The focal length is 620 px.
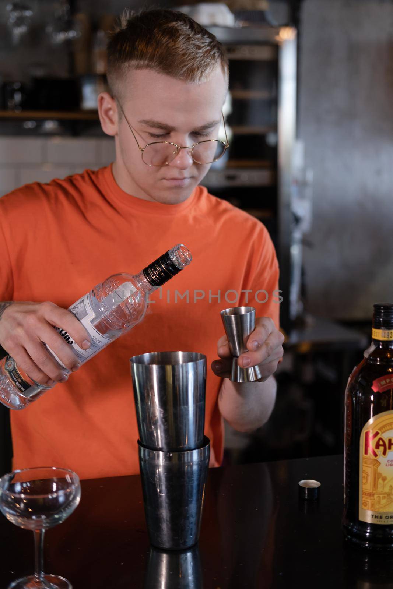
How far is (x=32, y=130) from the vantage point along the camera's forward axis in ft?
10.5

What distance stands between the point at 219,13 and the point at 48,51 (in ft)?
3.01

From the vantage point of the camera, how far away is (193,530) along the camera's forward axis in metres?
0.83

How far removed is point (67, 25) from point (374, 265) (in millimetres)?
2185

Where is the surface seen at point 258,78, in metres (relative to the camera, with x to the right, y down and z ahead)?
(0.31, -1.08, 3.09)

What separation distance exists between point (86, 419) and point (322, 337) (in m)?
1.87

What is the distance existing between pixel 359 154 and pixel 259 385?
8.98ft

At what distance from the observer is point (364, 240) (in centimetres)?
372

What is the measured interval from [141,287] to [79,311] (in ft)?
0.74

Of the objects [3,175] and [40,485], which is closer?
[40,485]

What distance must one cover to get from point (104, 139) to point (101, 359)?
2.17 m

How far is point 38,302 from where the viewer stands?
1.27m

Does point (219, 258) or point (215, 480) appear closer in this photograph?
point (215, 480)

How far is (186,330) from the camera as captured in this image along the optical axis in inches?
52.4

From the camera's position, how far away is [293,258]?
3.14 meters

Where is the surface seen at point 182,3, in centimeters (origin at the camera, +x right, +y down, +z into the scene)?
(-7, -146, 311)

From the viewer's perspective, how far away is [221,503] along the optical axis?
0.99 m

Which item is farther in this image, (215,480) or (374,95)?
(374,95)

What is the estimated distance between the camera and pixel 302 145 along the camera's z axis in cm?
336

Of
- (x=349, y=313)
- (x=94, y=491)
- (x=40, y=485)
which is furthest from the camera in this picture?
(x=349, y=313)

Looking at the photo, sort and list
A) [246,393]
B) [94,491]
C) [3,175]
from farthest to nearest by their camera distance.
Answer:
[3,175], [246,393], [94,491]

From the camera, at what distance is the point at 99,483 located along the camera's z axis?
3.45 feet

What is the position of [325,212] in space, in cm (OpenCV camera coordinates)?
(75, -48, 363)
